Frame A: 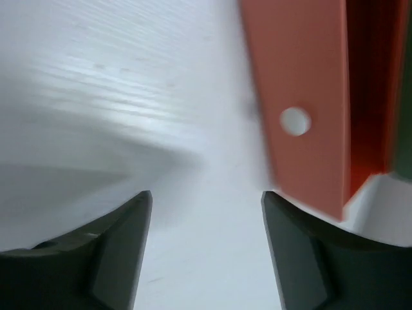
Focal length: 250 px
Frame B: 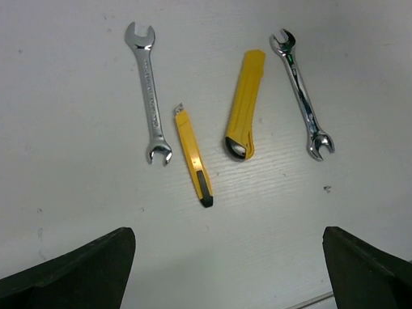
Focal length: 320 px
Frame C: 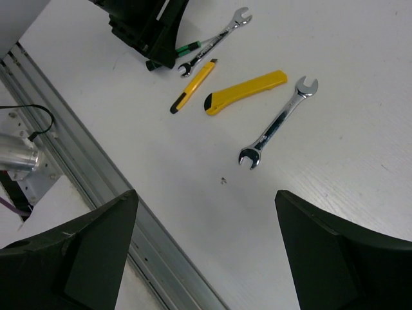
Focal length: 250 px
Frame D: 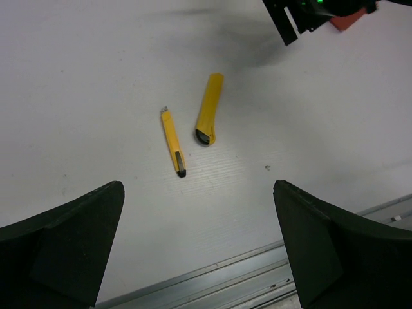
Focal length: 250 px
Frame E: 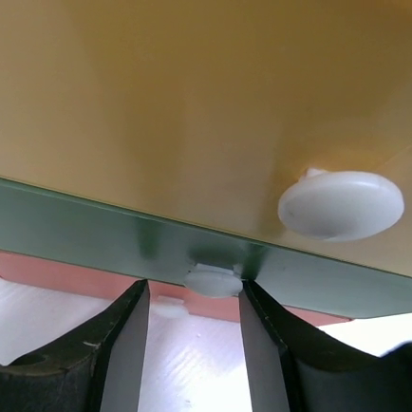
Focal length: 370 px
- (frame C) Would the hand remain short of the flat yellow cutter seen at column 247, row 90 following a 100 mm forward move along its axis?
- yes
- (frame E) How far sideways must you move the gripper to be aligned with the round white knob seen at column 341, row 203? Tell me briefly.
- Close to 27 mm to the right.
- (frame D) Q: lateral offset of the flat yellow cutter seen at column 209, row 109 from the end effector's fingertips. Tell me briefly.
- 9 mm to the right, approximately.
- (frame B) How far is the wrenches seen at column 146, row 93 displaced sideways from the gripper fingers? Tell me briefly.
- Probably 87 mm to the left.
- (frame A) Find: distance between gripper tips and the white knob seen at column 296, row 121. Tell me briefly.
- My estimate: 90 mm.
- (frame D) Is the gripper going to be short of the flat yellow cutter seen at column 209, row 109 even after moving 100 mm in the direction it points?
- yes
